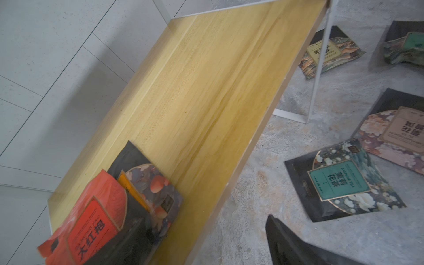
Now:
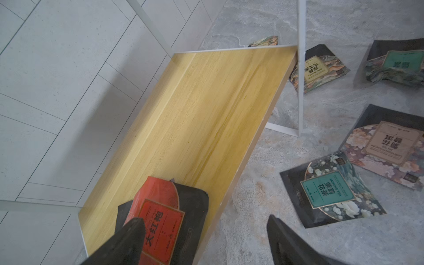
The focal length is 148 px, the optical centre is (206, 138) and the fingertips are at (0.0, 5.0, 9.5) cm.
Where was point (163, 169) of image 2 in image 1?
[153, 145]
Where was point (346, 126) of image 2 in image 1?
[360, 112]
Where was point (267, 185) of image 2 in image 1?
[270, 175]
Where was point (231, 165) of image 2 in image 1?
[242, 136]
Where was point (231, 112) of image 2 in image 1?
[241, 73]
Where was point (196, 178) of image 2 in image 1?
[195, 154]
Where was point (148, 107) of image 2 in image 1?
[137, 77]
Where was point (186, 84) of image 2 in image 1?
[184, 49]
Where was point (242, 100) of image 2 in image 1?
[256, 59]
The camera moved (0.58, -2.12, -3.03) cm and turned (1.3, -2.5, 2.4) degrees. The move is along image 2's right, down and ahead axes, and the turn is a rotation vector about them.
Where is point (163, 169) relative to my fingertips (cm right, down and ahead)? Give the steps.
Match in image 1: (153, 145)
Lens distortion: small, but non-square pixels can throw off triangulation
Estimated depth ~ 15.9 cm
Right of the camera ~ -4.5 cm
Down from the camera ~ 3.1 cm
Offset = (right, down, depth) - fingertips = (-4.5, 3.1, 15.9) - (0.0, 5.0, 9.5) = (-4.5, -1.9, 6.4) cm
Between the fingers? no
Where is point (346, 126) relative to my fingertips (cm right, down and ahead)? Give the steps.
Match in image 1: (360, 112)
Lens distortion: small
With the camera's turn undone = (360, 112) rotated by (-1.3, 2.5, -2.4) degrees = (372, 107)
Disparity in x = 372 - 346 = 26 px
Pixels from centre = 372 - 206 = 166 px
Depth = (focal length * move right - pixels from centre * move ahead) / disparity = (148 * 0.58 - 166 * (-3.03)) / 26 = (85.84 - (-502.98)) / 26 = 588.82 / 26 = 22.6 cm
Right of the camera = (x - centre x) * depth / focal length = (346 - 206) * 22.6 / 148 = 21.4 cm
Down from the camera = (y - centre y) * depth / focal length = (126 - 138) * 22.6 / 148 = -1.8 cm
Offset = (right, down, depth) - fingertips = (21.4, -1.8, 22.6) - (0.0, 5.0, 9.5) = (21.4, -6.8, 13.1) cm
Between the fingers? no
